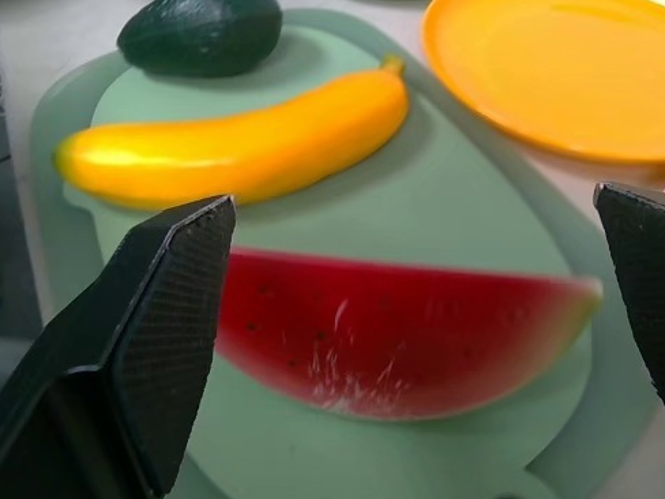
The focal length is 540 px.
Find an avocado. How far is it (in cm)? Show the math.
Position in the image: (214, 25)
Endpoints: (126, 24), (281, 24)
Apparent size = 281 - 126 = 155 px
Physical size: about 8.1 cm
Depth = focal length * physical size / apparent size = 540 * 8.1 / 155 = 28.2 cm
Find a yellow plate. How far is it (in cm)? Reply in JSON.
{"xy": [593, 62], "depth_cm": 30.6}
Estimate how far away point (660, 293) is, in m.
0.080
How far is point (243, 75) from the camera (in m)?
0.296
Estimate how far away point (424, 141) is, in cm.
26.0
